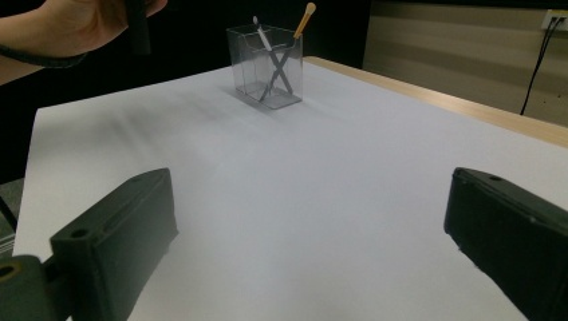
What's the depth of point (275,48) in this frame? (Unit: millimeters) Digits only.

397

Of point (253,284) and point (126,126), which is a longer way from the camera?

point (126,126)

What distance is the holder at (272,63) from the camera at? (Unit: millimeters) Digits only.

402

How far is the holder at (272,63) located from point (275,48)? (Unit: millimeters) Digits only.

20

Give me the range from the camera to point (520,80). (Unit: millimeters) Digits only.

1212

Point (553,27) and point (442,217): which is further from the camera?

point (553,27)

